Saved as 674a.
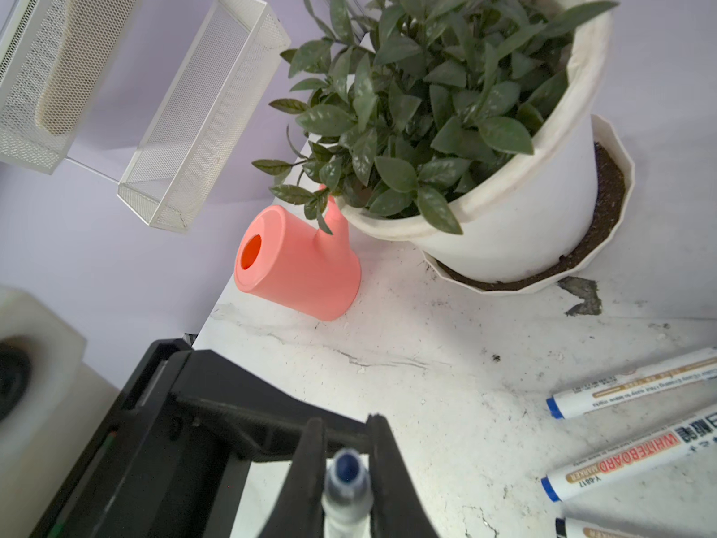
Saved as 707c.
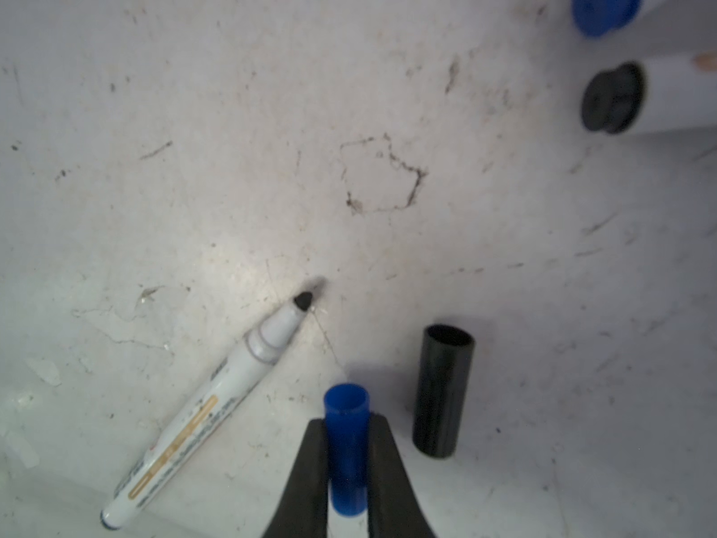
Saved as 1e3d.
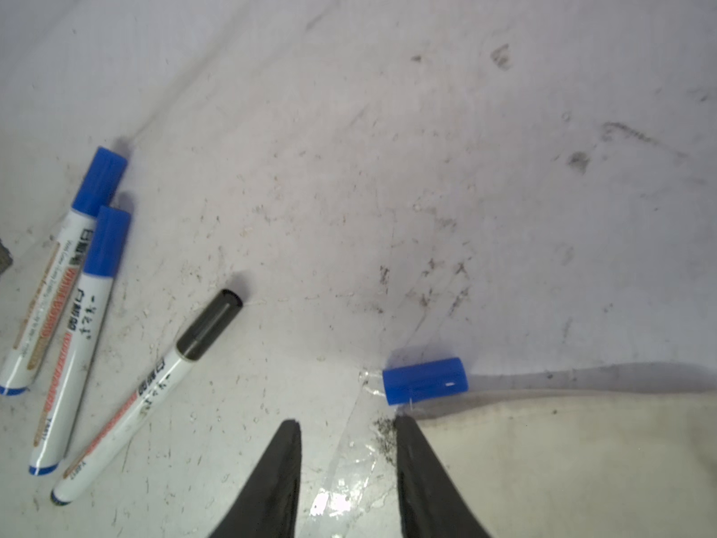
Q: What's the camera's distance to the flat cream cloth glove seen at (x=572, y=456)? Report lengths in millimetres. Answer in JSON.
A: {"estimate_mm": 126}
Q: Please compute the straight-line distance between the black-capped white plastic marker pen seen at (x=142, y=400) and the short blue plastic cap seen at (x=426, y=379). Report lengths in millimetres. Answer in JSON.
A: {"estimate_mm": 135}
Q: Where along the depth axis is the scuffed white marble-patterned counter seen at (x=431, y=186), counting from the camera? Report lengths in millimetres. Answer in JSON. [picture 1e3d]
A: {"estimate_mm": 140}
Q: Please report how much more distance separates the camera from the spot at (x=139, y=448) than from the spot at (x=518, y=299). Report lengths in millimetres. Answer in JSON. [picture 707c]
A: {"estimate_mm": 33}
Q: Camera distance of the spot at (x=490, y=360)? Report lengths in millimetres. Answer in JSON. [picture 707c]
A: {"estimate_mm": 94}
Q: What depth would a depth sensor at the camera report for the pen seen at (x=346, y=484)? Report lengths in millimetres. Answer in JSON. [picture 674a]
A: {"estimate_mm": 65}
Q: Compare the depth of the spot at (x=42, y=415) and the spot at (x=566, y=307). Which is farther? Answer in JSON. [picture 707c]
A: {"estimate": "spot at (x=42, y=415)"}
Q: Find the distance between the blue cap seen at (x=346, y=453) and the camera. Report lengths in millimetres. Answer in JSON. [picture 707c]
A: {"estimate_mm": 87}
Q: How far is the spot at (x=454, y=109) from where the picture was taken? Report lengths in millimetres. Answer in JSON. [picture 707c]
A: {"estimate_mm": 80}
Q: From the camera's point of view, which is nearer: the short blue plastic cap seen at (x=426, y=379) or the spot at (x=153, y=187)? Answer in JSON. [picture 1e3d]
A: {"estimate": "short blue plastic cap seen at (x=426, y=379)"}
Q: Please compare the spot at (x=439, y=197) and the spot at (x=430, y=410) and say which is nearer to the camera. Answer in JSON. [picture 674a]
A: {"estimate": "spot at (x=439, y=197)"}
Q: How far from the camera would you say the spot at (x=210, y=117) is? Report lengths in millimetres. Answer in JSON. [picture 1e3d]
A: {"estimate_mm": 155}
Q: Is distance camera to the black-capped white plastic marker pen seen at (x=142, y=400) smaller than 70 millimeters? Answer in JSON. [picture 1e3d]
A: {"estimate": false}
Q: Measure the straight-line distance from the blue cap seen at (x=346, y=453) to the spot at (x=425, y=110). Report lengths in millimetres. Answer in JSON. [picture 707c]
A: {"estimate_mm": 92}
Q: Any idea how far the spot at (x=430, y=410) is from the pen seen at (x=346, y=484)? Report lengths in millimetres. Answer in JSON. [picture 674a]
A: {"estimate_mm": 222}
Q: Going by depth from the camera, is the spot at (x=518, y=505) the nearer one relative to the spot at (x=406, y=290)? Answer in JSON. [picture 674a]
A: {"estimate": true}
